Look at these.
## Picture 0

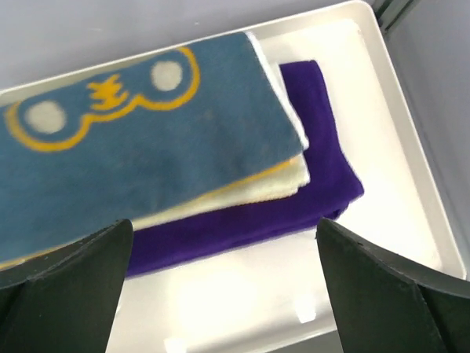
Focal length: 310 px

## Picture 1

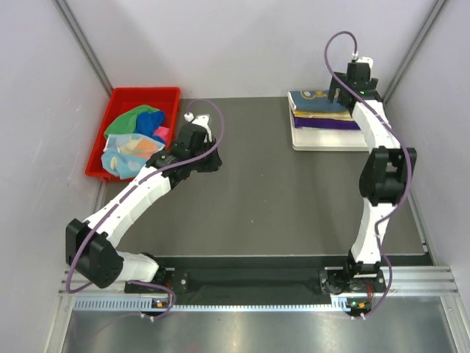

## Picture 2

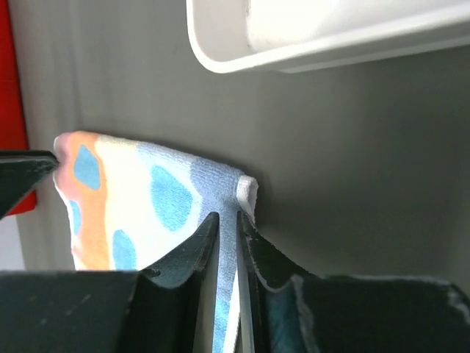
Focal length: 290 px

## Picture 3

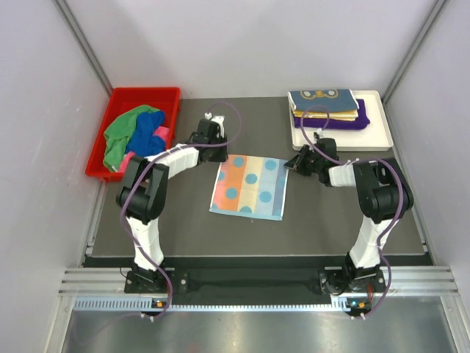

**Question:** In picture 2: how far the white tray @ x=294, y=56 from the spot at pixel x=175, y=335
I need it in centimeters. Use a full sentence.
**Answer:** Measured point to point, the white tray @ x=294, y=56 and the spot at pixel x=175, y=335 are 6.8 centimetres apart.

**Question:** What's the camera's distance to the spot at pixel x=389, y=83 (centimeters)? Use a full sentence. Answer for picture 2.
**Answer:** The spot at pixel x=389, y=83 sits 9.8 centimetres from the camera.

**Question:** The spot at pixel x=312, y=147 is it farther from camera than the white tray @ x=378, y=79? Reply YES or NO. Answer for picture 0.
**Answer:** NO

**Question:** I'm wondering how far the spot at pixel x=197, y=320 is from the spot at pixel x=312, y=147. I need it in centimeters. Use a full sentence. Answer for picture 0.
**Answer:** The real-world distance between the spot at pixel x=312, y=147 and the spot at pixel x=197, y=320 is approximately 18.7 centimetres.

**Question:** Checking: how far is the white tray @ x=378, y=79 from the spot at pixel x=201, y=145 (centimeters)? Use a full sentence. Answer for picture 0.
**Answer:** The segment joining the white tray @ x=378, y=79 and the spot at pixel x=201, y=145 has a length of 19.8 centimetres.

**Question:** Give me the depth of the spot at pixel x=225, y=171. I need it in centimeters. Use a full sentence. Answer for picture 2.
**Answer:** The camera sees the spot at pixel x=225, y=171 at a depth of 15.4 centimetres.

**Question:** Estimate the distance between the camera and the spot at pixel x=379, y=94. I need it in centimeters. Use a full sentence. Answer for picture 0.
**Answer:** The spot at pixel x=379, y=94 lies at roughly 30.8 centimetres from the camera.

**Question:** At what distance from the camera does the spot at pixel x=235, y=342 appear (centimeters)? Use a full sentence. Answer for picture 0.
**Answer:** The depth of the spot at pixel x=235, y=342 is 27.4 centimetres.

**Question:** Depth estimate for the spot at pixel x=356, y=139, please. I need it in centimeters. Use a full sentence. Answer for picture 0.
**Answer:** Judging by eye, the spot at pixel x=356, y=139 is 29.9 centimetres from the camera.

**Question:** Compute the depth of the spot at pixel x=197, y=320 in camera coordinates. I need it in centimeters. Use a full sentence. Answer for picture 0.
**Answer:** Relative to the camera, the spot at pixel x=197, y=320 sits at a depth of 27.8 centimetres.

